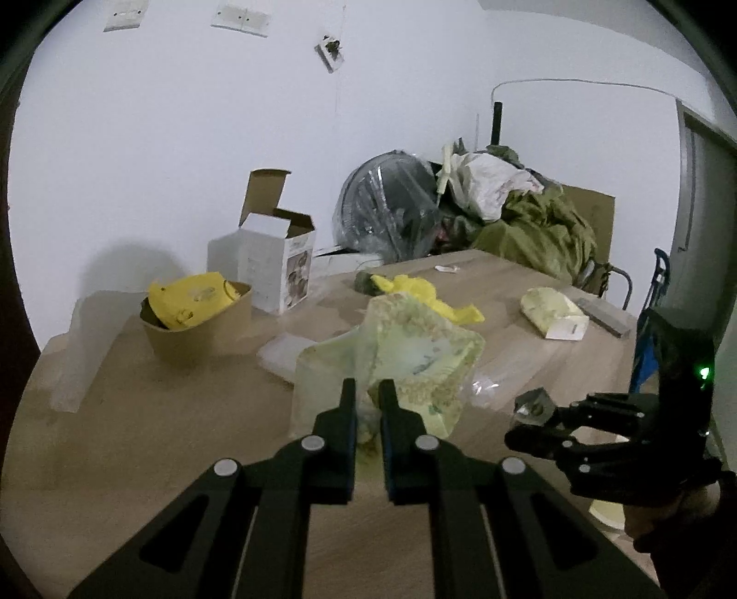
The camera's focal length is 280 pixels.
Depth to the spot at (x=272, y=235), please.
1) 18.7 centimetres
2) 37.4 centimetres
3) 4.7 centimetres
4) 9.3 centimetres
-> 2)
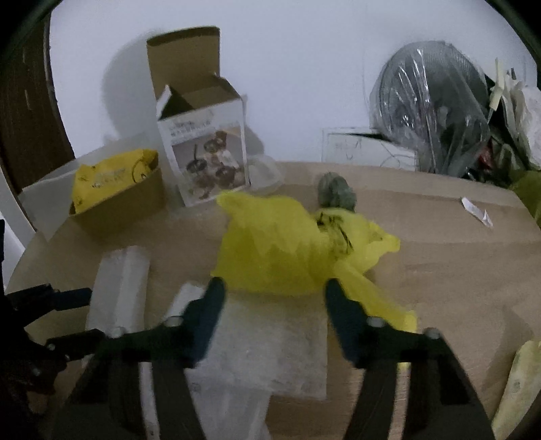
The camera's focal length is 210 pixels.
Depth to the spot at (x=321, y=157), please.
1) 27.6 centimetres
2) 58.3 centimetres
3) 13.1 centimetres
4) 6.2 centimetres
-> 2)
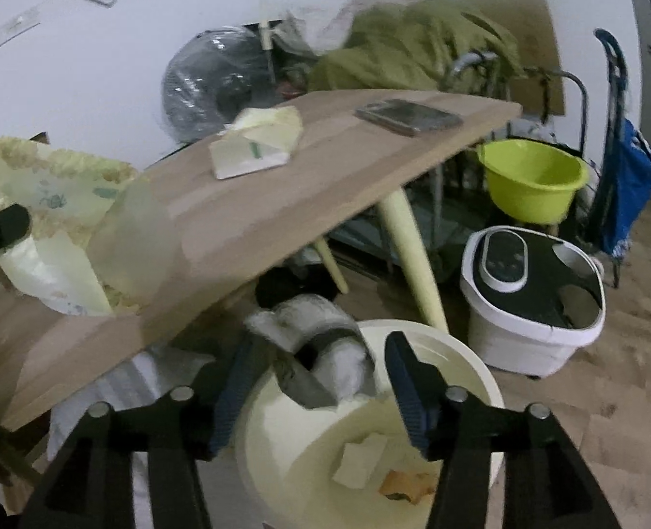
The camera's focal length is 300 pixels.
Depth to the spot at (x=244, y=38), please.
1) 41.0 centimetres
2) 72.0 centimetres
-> 2)
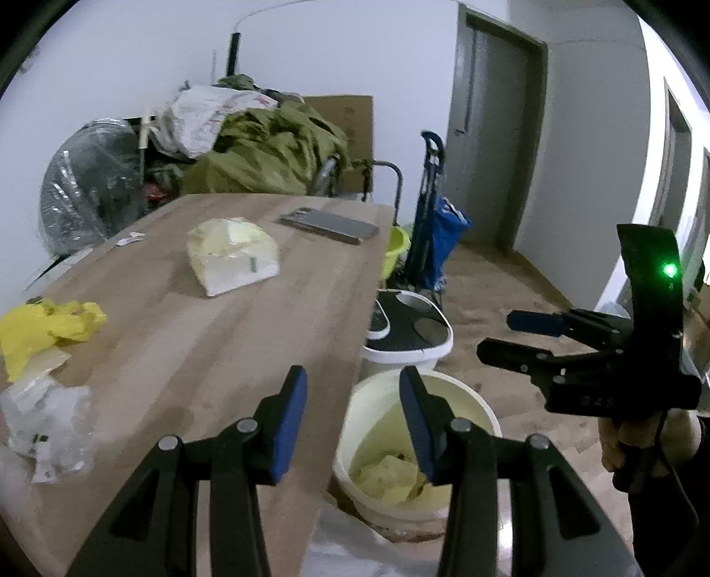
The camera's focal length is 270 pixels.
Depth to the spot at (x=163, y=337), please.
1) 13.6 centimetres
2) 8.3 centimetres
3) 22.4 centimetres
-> 3)
